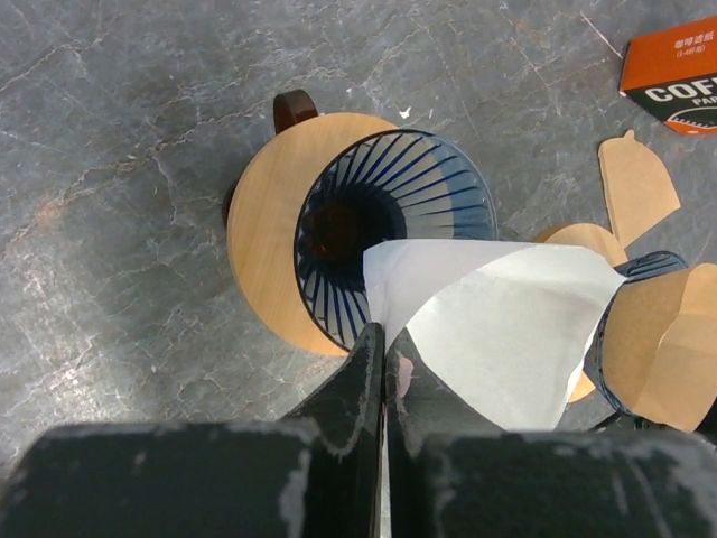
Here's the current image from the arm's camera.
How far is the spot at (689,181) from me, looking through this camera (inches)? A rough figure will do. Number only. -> 21
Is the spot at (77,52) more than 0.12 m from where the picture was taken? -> yes
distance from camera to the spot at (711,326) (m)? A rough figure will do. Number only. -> 0.26
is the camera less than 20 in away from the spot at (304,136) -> yes
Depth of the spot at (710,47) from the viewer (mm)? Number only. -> 373
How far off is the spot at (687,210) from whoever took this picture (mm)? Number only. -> 530
